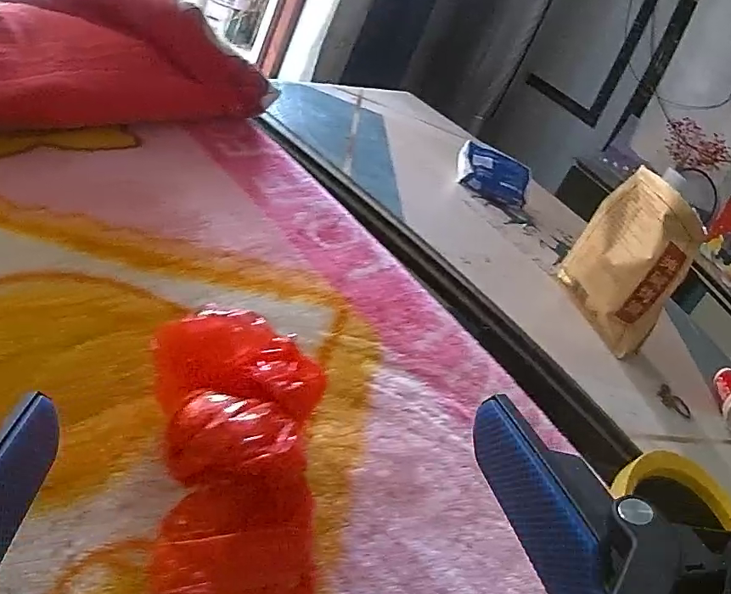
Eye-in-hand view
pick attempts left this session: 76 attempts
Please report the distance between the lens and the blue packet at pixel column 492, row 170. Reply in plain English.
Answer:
Approximately 1023 mm.
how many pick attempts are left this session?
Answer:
There are 76 attempts left this session.
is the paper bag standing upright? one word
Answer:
Yes
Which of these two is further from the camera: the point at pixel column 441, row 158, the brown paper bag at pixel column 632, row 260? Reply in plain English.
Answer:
The farther one is the point at pixel column 441, row 158.
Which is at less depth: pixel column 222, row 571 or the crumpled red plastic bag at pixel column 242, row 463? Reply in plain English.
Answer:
Pixel column 222, row 571 sits closer.
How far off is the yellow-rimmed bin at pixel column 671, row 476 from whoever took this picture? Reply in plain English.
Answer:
Depth: 466 mm.
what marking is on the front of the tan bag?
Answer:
It has a dark reddish-brown label with lighter characters on it.
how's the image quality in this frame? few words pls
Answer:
a bit soft and grainy
